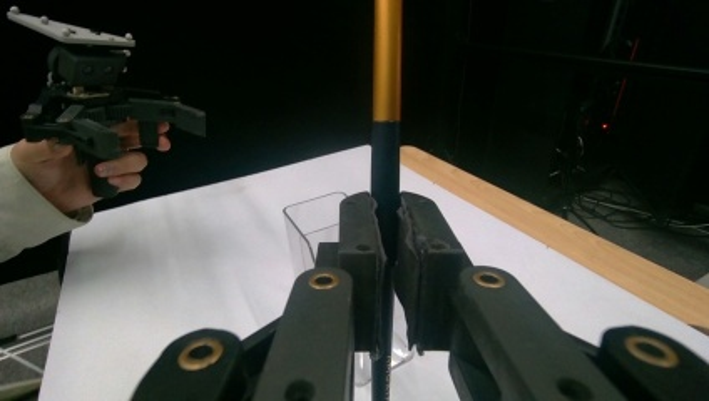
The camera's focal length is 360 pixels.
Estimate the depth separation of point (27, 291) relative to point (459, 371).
by 123.9cm
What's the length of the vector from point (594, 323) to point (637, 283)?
Looks like 11.4cm.
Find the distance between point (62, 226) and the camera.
That's 37.3cm.
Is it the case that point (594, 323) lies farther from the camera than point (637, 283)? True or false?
False.
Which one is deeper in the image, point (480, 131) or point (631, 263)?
Point (480, 131) is the more distant one.
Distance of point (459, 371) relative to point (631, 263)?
Close to 46.9cm.
